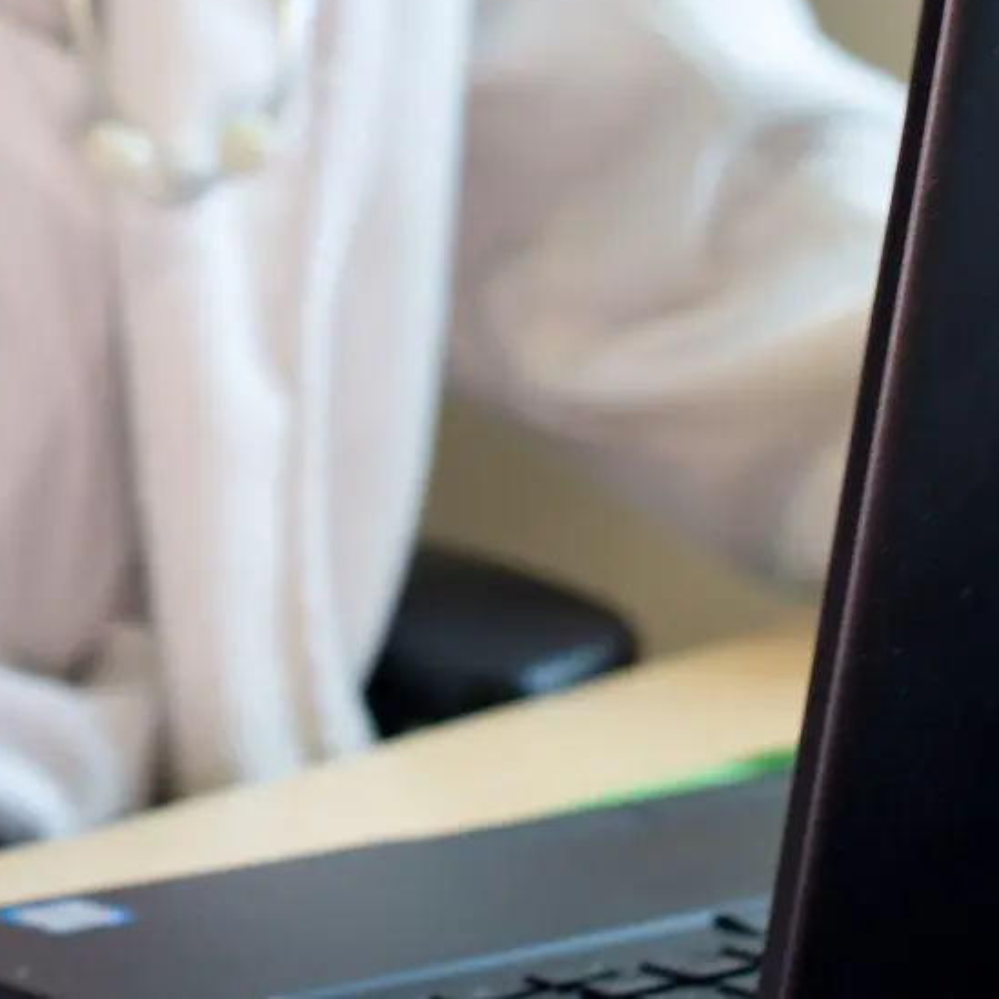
The laptop keyboard has a depth from the camera of 74.9 centimetres.
Comparing how far the spot at pixel [970, 37] and the spot at pixel [301, 468] are from the camera, the farther is the spot at pixel [301, 468].
The spot at pixel [970, 37] and the laptop keyboard near [605, 968] sit about 23.3 centimetres from each other.
Seen from the camera, the spot at pixel [836, 221] lies at a depth of 106.4 centimetres.
The straight-line distance between the spot at pixel [998, 191] and the spot at pixel [301, 468] is 48.4 centimetres.
The spot at pixel [998, 191] lies at roughly 58.0 centimetres from the camera.
